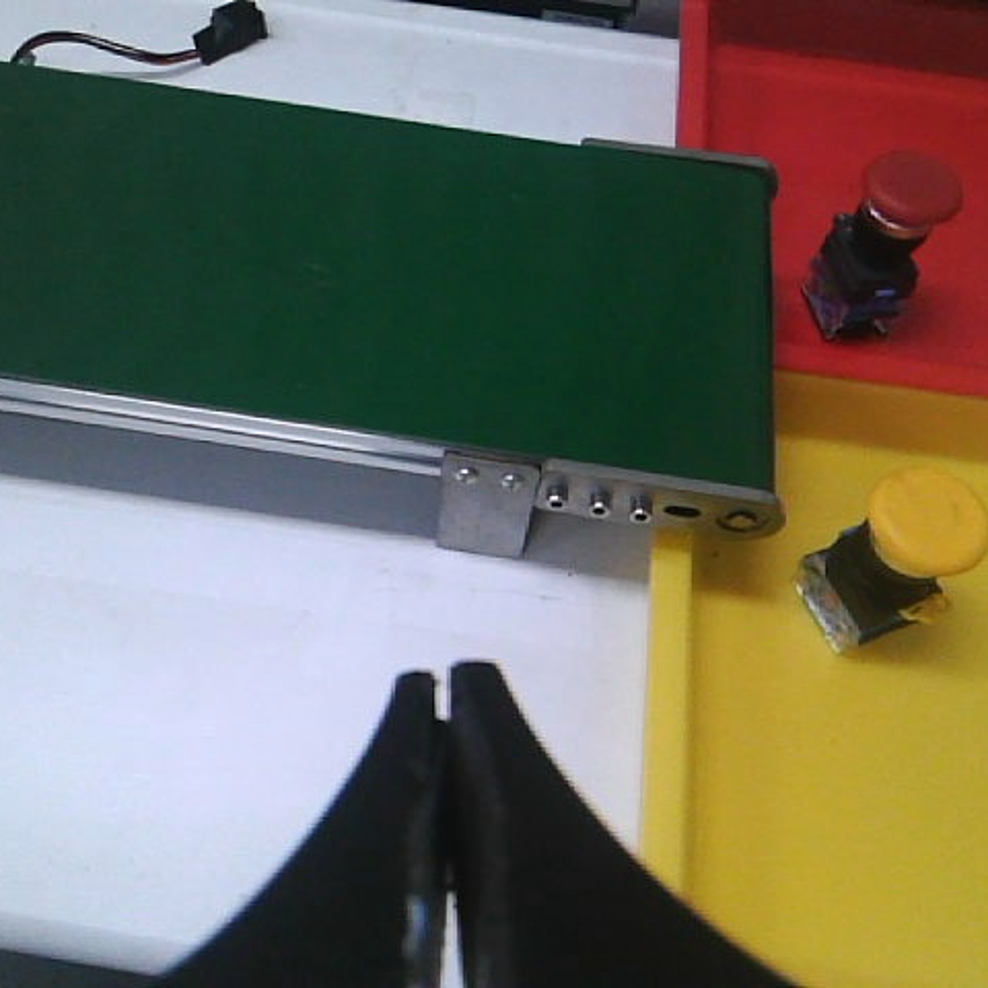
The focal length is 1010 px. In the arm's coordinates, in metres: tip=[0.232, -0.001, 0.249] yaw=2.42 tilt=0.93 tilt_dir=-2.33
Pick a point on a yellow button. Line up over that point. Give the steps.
Yellow button: pixel (929, 519)
Spot straight below the gripper: (431, 986)
Gap right in the picture ≈ 0.159 m
Gap up in the picture ≈ 0.124 m
Picture right, in the arm's axes = (cos(yaw), sin(yaw)) = (cos(2.42), sin(2.42)) = (-0.751, 0.661)
Picture up, in the arm's axes = (-sin(yaw), cos(yaw)) = (-0.661, -0.751)
Move = gap right × picture right + gap up × picture up = 0.159 × (-0.751, 0.661) + 0.124 × (-0.661, -0.751) = (-0.201, 0.012) m
Goal = tip + move = (0.232, -0.001) + (-0.201, 0.012) = (0.031, 0.011) m
Distance to move = √((-0.201)² + 0.012²) = 0.201 m
Already lined up (within 0.02 m)? 0.201 ≥ 0.02, so no
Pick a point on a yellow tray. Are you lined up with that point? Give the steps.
Yellow tray: pixel (879, 812)
Spot straight below the gripper: (431, 986)
Gap right in the picture ≈ 0.153 m
Gap up in the picture ≈ 0.051 m
Picture right, in the arm's axes = (cos(yaw), sin(yaw)) = (cos(2.42), sin(2.42)) = (-0.751, 0.661)
Picture up, in the arm's axes = (-sin(yaw), cos(yaw)) = (-0.661, -0.751)
Move = gap right × picture right + gap up × picture up = 0.153 × (-0.751, 0.661) + 0.051 × (-0.661, -0.751) = (-0.149, 0.063) m
Goal = tip + move = (0.232, -0.001) + (-0.149, 0.063) = (0.083, 0.062) m
Distance to move = √((-0.149)² + 0.063²) = 0.162 m
Lined up (within 0.02 m)? 0.162 ≥ 0.02, so no
